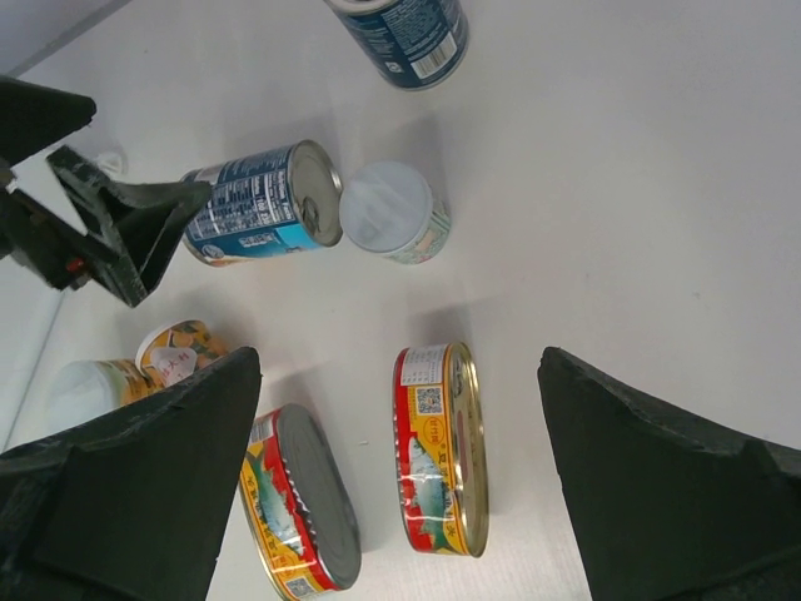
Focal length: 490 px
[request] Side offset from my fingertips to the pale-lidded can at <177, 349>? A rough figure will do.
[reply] left 7 inches
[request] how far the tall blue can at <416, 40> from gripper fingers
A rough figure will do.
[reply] 11 inches
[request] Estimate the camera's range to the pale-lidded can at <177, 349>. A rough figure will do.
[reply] 16 inches
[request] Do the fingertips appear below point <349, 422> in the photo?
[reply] no
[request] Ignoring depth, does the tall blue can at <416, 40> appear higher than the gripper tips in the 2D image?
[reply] yes
